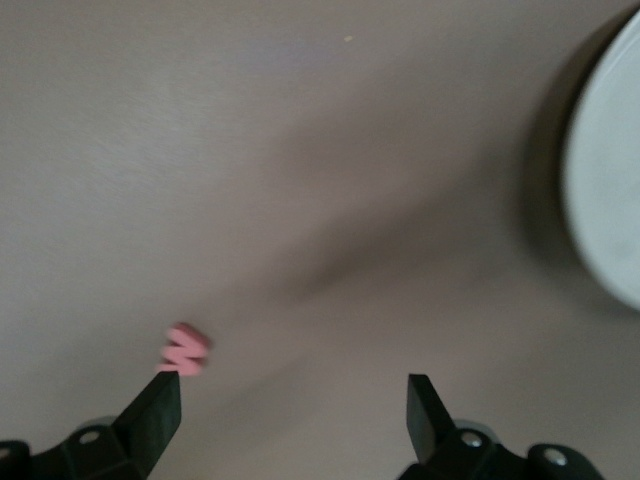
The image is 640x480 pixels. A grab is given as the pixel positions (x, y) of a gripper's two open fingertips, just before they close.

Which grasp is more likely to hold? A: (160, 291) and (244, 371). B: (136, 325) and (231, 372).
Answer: B

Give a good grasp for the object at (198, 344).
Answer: [[136, 331], [238, 359]]

